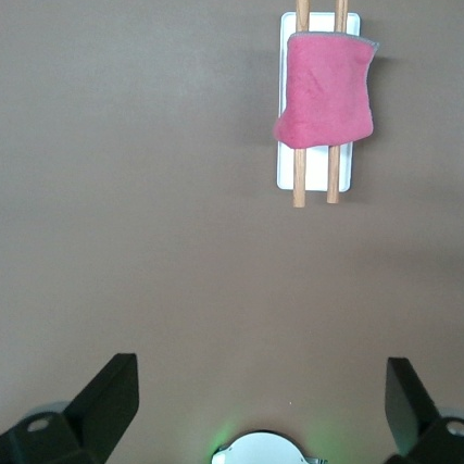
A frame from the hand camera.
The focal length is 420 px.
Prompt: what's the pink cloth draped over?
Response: two wooden sticks

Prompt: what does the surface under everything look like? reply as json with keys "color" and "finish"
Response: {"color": "brownish grey", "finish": "smooth"}

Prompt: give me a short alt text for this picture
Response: robot gripper above a pink cloth on wooden sticks

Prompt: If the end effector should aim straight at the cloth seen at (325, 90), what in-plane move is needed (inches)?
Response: Right 1.9in, up 7.1in.

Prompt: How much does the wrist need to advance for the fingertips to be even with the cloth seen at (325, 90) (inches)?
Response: 12.7in.

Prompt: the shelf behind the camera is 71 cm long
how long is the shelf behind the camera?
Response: the shelf behind the camera is 71 cm long.

